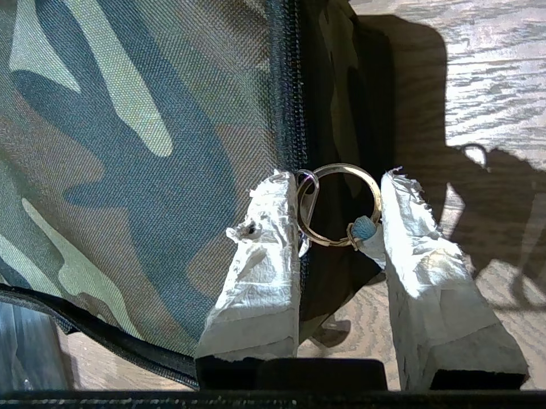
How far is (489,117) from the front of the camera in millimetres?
237

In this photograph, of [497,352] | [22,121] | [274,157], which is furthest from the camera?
[22,121]

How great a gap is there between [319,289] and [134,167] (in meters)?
0.102

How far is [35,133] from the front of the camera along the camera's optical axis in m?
0.208

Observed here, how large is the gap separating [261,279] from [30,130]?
18.3cm

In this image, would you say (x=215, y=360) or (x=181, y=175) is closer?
(x=215, y=360)

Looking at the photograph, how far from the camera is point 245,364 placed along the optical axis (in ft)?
0.255

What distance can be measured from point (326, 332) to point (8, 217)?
26.2 centimetres

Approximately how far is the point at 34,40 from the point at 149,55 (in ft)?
0.239

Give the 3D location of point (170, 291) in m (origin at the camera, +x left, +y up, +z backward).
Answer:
(0.050, -0.043, -0.185)

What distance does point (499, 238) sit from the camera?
0.805ft

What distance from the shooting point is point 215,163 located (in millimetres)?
149

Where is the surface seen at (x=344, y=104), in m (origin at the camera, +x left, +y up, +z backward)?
(-0.036, 0.050, -0.182)

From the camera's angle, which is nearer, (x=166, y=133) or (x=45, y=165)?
(x=166, y=133)

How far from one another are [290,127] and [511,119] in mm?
181

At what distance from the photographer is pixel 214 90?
140mm

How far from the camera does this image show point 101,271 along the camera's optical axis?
214 millimetres

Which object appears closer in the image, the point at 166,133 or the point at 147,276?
the point at 166,133

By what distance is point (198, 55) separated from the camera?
0.455 ft

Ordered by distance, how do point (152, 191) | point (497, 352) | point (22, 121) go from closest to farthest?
point (497, 352)
point (152, 191)
point (22, 121)

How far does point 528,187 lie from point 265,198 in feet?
0.702

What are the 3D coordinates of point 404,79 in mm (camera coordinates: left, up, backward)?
(-97, 93, -263)

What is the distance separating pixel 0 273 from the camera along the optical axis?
284 mm
